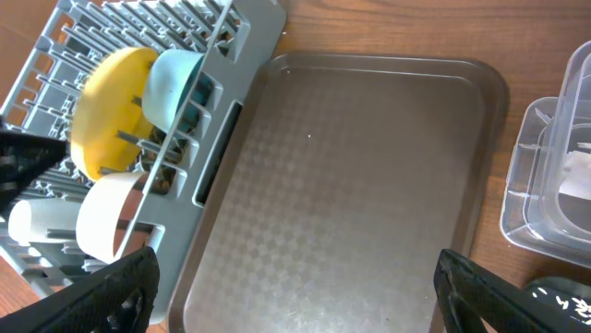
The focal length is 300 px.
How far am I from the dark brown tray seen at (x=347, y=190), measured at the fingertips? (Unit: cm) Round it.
25

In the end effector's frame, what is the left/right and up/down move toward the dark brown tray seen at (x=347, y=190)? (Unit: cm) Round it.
right 6 / down 9

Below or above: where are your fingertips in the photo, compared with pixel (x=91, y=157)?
below

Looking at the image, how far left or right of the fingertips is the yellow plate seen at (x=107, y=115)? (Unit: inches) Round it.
left 8

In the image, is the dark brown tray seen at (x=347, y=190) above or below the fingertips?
above

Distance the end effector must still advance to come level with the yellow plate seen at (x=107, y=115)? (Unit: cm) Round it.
26

